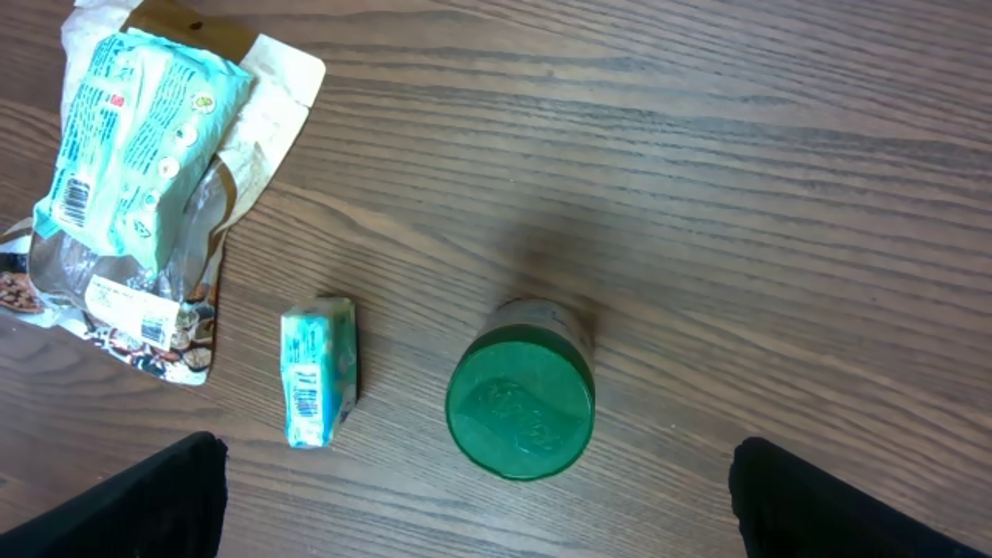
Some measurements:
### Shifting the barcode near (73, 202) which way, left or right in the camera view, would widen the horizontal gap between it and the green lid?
left

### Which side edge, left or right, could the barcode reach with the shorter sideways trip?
left

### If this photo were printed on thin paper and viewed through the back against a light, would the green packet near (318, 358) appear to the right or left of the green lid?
right

